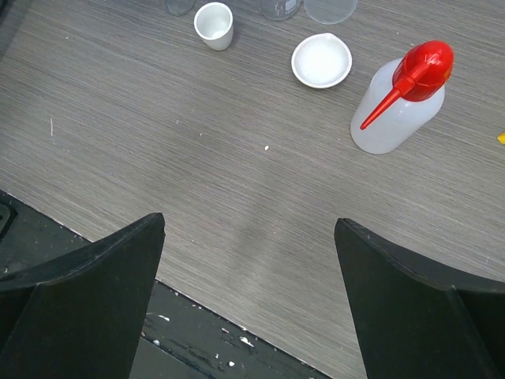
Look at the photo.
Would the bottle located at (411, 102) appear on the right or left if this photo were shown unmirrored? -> right
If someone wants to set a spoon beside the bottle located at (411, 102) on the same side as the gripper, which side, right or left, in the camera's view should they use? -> left
